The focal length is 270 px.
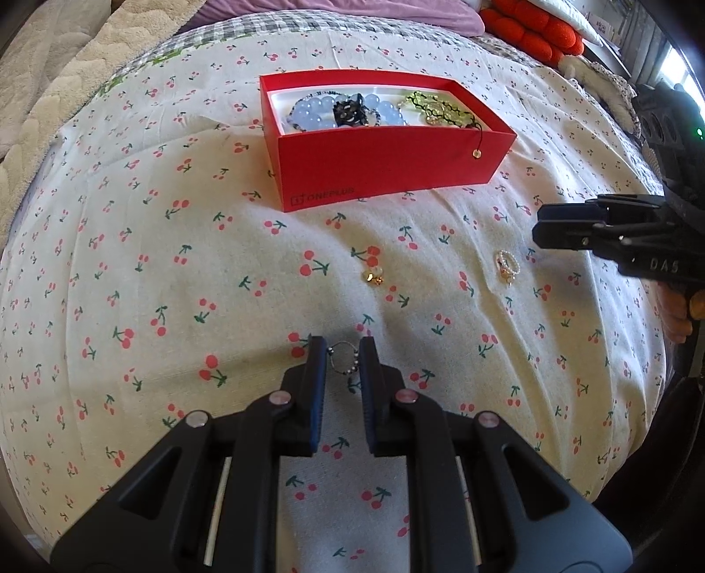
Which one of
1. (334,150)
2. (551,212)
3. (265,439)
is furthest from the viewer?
(551,212)

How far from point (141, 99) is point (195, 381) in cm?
33.4

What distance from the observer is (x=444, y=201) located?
18.0 cm

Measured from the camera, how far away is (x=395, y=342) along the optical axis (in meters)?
0.136

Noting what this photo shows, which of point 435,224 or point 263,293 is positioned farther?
point 435,224

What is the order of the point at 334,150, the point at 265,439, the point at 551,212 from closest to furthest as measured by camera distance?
the point at 265,439
the point at 334,150
the point at 551,212

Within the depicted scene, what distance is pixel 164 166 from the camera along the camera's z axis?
0.547ft

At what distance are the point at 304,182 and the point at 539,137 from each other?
354 mm

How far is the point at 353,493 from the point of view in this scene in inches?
3.75

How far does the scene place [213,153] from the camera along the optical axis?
0.173m

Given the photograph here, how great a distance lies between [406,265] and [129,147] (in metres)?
0.258

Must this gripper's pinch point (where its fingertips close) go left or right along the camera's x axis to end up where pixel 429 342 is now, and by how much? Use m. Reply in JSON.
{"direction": "right", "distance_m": 0.048}

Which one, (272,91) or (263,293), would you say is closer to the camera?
(263,293)

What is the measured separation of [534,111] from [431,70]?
0.598ft

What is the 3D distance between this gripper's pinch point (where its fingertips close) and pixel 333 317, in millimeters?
16

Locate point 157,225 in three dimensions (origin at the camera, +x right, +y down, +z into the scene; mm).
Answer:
(-121, -35, 146)

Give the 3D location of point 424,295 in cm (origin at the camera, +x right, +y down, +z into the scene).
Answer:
(4.7, 1.0, 14.9)

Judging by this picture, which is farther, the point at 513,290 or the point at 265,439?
the point at 513,290

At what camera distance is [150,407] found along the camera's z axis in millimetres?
103

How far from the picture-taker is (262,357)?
12.3cm

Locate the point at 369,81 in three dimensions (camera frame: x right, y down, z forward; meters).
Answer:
(0.023, -0.159, 0.177)

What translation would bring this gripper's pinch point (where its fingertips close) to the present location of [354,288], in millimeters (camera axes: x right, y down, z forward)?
(7, -29, 15)

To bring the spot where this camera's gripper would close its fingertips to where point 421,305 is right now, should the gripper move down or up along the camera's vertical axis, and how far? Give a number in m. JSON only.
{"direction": "up", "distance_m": 0.019}

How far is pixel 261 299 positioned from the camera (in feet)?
0.442

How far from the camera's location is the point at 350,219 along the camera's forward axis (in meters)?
0.164

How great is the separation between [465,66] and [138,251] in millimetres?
504

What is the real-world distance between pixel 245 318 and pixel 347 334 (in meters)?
0.052
